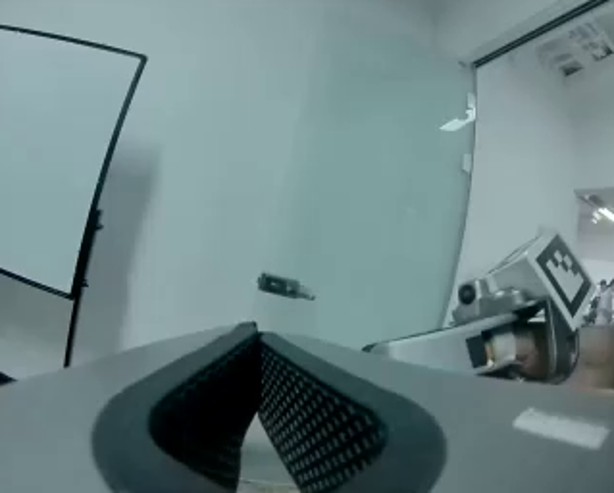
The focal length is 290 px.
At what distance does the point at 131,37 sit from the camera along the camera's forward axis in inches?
42.67

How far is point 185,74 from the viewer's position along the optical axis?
1198 mm

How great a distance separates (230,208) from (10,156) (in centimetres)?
95.2

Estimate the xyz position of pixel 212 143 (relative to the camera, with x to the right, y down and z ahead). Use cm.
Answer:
(-44.8, -48.9, 127.6)

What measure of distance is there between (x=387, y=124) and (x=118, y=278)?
148.4 centimetres

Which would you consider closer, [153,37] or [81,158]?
[81,158]

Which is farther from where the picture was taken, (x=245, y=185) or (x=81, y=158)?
(x=245, y=185)

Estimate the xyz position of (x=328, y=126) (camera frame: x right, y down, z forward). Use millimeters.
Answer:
(107, -540, 1246)

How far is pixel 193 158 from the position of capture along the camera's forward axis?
125.6 centimetres

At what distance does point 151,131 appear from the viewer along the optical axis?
3.872 ft

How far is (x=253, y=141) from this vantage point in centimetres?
133.2

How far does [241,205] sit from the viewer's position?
1.344 meters

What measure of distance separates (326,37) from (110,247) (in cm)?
147.5

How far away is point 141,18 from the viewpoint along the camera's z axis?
108.2cm

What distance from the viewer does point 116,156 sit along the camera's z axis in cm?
114.2

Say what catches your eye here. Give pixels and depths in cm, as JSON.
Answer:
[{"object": "whiteboard", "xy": [0, 153], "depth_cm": 66.2}]

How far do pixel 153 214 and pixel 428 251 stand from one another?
1323 millimetres

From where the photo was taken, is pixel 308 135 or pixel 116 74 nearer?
pixel 116 74
